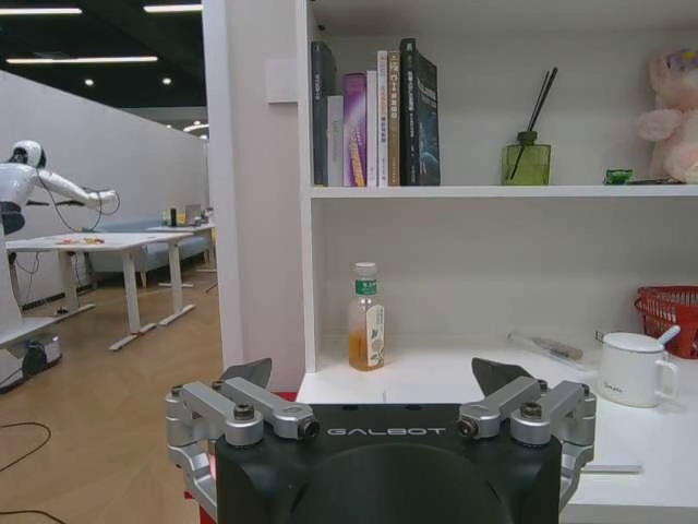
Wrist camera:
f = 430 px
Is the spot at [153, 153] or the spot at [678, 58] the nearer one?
spot at [678, 58]
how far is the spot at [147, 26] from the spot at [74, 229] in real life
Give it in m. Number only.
3.40
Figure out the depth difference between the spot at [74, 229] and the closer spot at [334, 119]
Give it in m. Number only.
3.69
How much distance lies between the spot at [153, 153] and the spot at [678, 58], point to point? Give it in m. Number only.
6.62
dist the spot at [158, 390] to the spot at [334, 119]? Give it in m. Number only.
2.11
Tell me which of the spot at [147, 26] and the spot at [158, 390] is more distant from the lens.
spot at [147, 26]
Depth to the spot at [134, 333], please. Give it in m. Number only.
3.35
